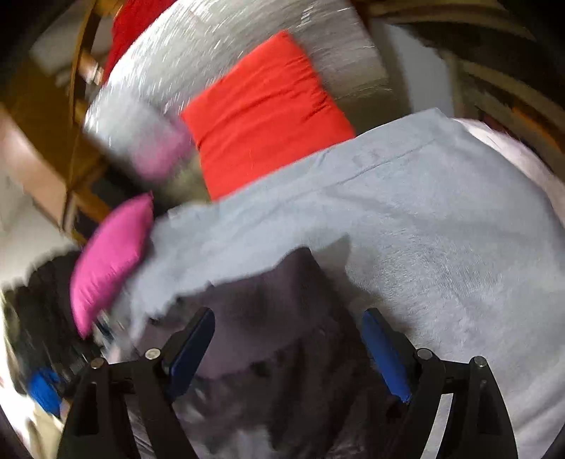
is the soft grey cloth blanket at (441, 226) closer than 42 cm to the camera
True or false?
True
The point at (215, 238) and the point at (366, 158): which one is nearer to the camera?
point at (366, 158)
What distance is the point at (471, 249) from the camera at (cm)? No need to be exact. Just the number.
15
